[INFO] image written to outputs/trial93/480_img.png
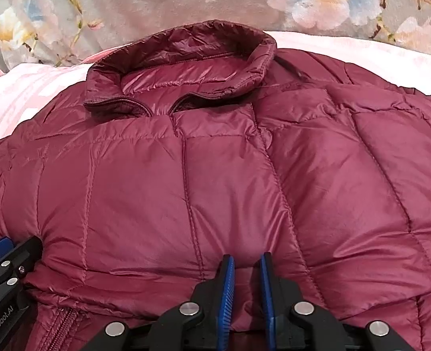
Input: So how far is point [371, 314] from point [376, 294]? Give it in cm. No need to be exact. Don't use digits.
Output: One centimetre.
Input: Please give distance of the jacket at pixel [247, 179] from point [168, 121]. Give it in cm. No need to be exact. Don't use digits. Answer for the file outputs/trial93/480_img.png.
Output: Eight centimetres.
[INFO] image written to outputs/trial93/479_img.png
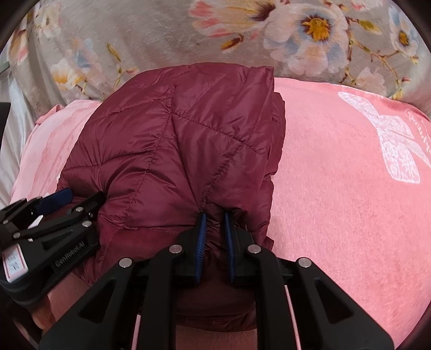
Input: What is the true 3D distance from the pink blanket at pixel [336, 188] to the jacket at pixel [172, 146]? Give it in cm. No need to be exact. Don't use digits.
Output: Sixteen centimetres.
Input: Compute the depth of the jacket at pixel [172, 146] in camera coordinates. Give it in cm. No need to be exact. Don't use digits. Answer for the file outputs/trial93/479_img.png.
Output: Twelve centimetres.
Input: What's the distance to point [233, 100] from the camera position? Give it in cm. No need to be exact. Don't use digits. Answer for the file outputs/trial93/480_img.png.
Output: Twenty centimetres.
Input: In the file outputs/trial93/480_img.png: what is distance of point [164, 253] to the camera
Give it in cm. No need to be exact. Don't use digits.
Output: Twelve centimetres.
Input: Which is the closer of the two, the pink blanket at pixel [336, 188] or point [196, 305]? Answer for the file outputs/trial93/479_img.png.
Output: Point [196, 305].
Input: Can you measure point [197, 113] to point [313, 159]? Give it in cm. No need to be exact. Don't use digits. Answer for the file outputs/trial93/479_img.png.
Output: Fourteen centimetres.
